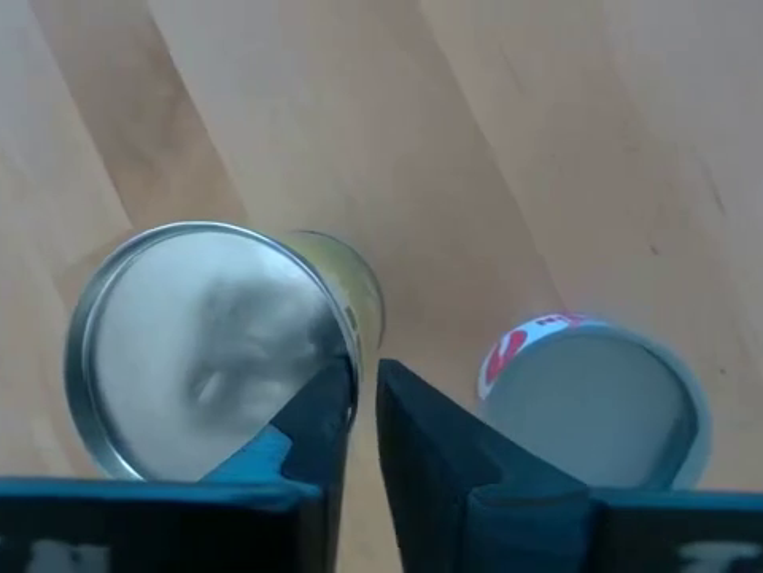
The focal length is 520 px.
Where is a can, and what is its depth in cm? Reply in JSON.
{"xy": [223, 307], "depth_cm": 13.2}
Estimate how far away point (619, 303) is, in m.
0.181
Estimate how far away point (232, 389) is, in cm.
13.5
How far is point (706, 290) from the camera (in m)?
0.175
